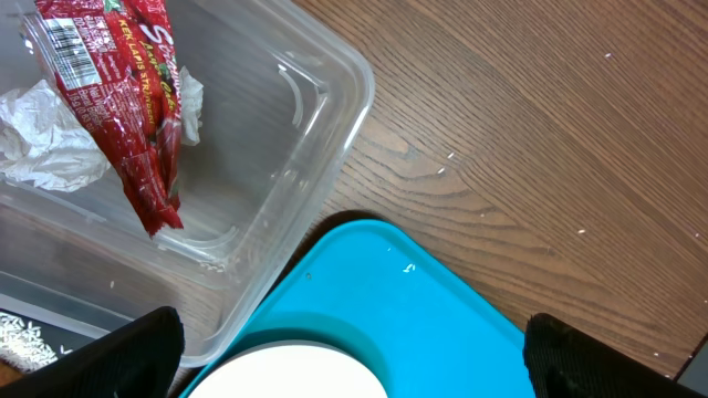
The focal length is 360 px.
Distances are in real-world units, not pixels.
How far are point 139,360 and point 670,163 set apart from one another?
1.486ft

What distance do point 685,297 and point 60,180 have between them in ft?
1.938

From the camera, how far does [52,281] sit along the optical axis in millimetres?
263

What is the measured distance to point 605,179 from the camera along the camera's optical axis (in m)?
0.338

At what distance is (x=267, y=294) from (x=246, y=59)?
18.6 centimetres

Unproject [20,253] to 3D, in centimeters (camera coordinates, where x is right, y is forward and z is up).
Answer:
(-23.9, 25.4, -3.8)

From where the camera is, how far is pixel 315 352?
309mm

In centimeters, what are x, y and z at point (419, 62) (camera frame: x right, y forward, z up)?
(5.0, 27.8, 10.7)

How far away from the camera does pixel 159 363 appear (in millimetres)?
85

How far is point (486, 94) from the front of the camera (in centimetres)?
29.5

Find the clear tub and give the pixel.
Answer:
(322,123)

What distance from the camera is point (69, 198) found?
0.250 m

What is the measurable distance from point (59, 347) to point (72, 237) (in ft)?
0.298

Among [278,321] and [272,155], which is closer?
[272,155]

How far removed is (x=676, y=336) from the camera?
0.413 metres

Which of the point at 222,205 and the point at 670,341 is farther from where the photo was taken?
the point at 670,341

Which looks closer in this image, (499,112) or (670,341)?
(499,112)

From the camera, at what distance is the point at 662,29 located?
12.15 inches
